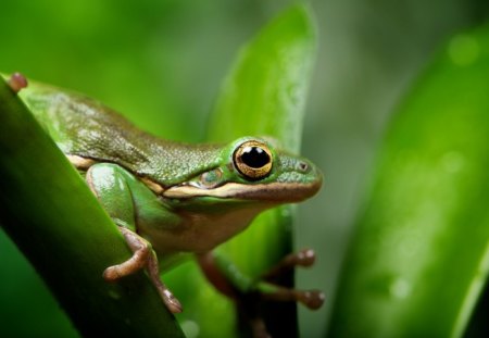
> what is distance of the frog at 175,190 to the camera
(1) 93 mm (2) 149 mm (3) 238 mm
(2)
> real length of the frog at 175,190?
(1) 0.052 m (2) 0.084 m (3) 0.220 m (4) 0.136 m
(1)
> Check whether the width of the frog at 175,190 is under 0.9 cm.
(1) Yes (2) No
(2)
